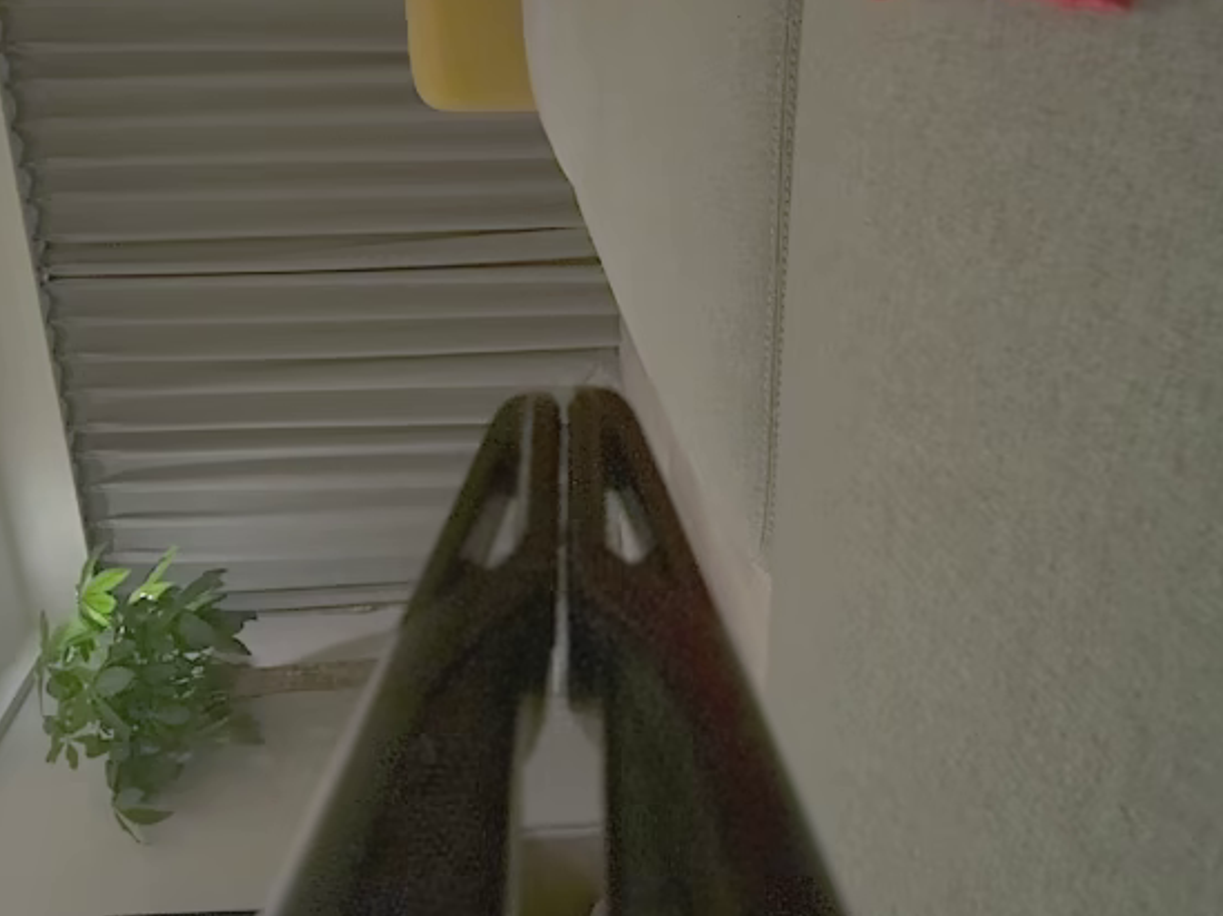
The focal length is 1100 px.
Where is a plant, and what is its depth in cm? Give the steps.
Position in the image: (139, 660)
Endpoints: (50, 758), (230, 608)
Span in the image = sqrt((230 - 50)^2 + (758 - 608)^2) = 234 px
Actual span: about 69.4 cm
Depth = focal length * actual span / span in the image = 1100 * 69.4 / 234 = 326.2 cm
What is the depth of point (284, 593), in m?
4.262
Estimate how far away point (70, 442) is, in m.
3.949
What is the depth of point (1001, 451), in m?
0.225
